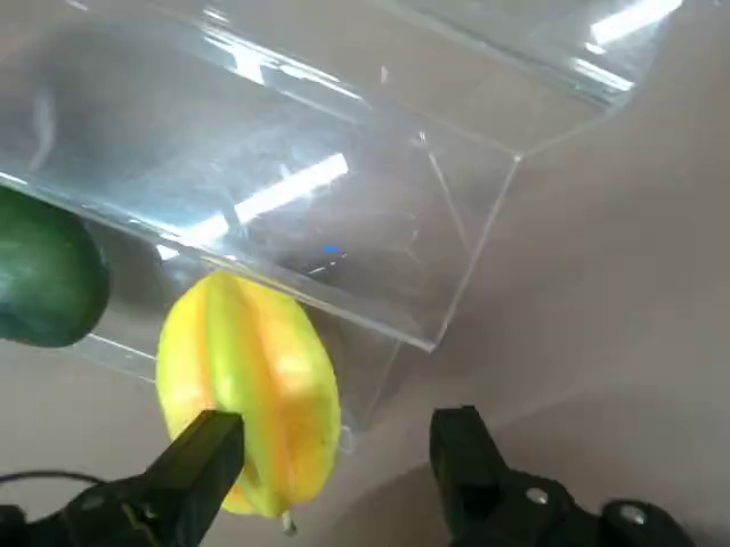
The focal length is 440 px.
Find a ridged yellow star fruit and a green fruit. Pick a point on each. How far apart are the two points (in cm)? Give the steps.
Ridged yellow star fruit: at (242, 350), depth ≈ 16.9 cm
Green fruit: at (54, 274), depth ≈ 17.2 cm
Offset in the image plane ≈ 8.1 cm
Depth offset = 17.2 − 16.9 = 0.3 cm
Total distance = √(offset in the image plane² + depth offset²) = √(8.1² + 0.3²) = 8.1 cm
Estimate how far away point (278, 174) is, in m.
0.242
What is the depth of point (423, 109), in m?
0.241
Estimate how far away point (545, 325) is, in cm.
26.0
